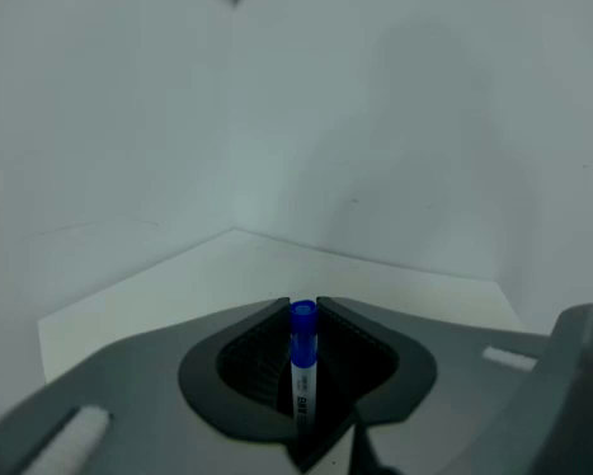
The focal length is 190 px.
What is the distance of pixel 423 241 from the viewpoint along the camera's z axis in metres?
0.41

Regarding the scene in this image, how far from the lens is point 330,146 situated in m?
0.43

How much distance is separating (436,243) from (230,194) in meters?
0.63

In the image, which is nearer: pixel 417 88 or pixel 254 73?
pixel 417 88

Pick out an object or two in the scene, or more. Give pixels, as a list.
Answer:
- pen (301, 375)

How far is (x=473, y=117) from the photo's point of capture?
257mm

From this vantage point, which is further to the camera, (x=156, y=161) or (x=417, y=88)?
(x=156, y=161)

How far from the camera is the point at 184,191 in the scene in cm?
48.9

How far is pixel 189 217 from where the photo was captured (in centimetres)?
52.4

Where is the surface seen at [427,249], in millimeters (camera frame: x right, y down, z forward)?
(318, 38, 413)

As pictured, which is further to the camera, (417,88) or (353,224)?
(353,224)

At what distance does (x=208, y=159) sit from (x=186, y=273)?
0.34 m

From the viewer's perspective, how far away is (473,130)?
0.27m

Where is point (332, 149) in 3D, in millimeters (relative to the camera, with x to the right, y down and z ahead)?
(86, -215, 431)

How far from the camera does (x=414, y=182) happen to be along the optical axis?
1.220ft

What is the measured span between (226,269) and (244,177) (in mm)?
299

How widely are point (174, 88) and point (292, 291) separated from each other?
580 mm

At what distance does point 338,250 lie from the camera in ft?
1.74
